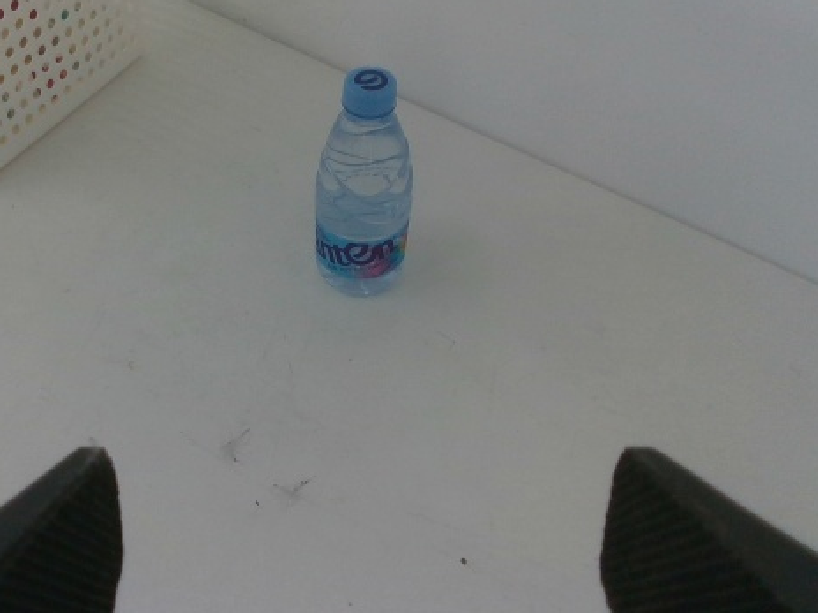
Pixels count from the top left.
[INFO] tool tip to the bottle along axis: 39 centimetres
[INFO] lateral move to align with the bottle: 2 centimetres right
